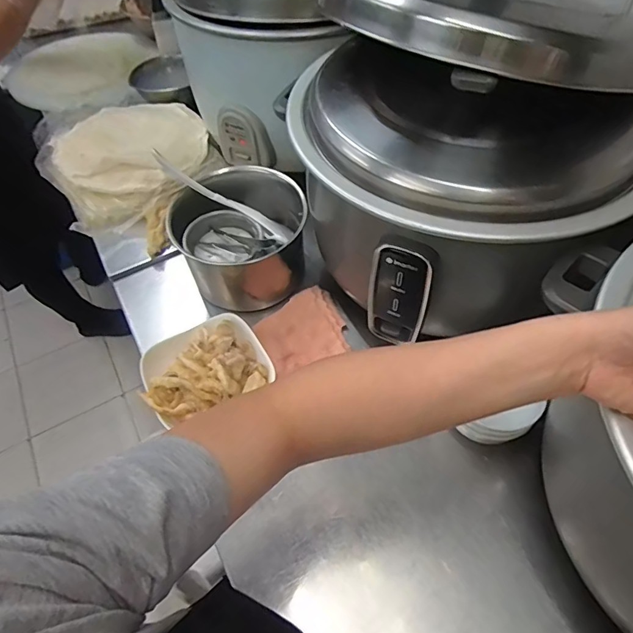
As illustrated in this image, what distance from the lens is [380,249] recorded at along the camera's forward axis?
1.589 feet

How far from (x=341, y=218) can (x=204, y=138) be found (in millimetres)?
445

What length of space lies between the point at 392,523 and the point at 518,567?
135 millimetres

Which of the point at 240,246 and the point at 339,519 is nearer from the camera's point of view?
the point at 339,519

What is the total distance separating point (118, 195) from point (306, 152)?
447 mm

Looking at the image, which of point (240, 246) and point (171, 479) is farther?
point (240, 246)

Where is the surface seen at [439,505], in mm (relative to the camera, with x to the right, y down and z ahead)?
(142, 217, 535)

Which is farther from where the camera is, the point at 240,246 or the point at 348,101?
the point at 240,246

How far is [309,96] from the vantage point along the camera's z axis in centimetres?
54.8

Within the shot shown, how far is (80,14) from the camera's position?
127.1 cm

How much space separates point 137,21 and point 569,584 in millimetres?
1483

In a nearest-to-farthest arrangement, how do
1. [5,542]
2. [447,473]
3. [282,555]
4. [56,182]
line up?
[5,542]
[282,555]
[447,473]
[56,182]

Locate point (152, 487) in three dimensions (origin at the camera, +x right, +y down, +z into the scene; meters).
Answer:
(-0.082, 0.086, 0.234)

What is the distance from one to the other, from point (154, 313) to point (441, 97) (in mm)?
503

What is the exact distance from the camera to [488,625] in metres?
0.464

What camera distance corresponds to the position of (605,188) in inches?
17.29

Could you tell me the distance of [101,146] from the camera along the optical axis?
0.807 m

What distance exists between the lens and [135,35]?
4.141ft

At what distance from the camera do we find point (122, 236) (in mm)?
781

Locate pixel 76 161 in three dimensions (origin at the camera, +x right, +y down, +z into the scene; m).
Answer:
(-0.418, -0.271, 0.800)

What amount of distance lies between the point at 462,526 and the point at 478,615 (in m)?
0.083

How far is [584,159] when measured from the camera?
49.2cm

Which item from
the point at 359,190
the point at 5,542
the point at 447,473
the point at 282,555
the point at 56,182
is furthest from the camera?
the point at 56,182
